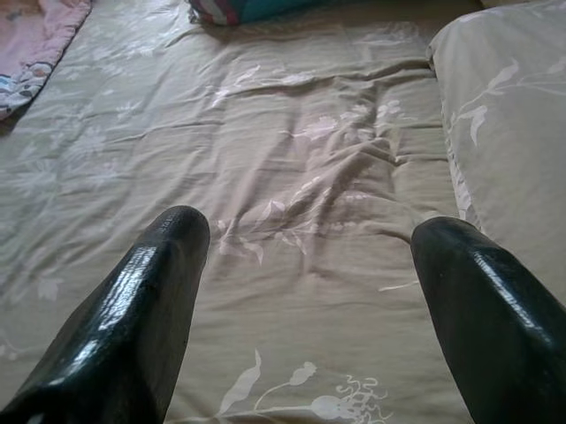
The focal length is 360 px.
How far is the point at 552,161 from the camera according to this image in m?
0.349

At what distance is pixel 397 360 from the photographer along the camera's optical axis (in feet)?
1.172

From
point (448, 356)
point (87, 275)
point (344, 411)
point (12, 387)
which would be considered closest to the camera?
point (448, 356)

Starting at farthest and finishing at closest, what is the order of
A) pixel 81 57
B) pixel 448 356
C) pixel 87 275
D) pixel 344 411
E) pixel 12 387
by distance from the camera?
pixel 81 57 > pixel 87 275 > pixel 12 387 > pixel 344 411 > pixel 448 356

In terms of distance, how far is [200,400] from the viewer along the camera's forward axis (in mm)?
361

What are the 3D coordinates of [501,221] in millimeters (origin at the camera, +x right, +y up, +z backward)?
(218, -8, -352)

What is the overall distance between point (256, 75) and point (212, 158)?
235mm

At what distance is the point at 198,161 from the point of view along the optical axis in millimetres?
579

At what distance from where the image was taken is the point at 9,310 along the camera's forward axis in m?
0.453

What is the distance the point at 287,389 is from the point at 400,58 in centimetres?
61.0

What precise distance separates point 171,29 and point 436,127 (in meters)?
0.682

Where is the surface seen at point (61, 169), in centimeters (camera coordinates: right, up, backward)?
(-38.8, 7.6, -61.1)

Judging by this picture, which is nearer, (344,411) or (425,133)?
(344,411)

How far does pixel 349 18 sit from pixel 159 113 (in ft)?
1.559

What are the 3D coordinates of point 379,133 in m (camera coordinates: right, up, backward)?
(0.153, 0.127, -0.569)

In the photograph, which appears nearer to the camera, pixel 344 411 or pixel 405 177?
pixel 344 411

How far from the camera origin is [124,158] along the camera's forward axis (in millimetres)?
609

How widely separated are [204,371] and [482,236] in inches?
14.32

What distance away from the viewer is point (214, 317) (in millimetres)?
412

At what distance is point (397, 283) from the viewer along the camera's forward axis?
0.406 meters

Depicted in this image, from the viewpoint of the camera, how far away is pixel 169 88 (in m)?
0.719

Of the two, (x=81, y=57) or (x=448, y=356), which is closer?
(x=448, y=356)

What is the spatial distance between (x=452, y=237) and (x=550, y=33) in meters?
0.580
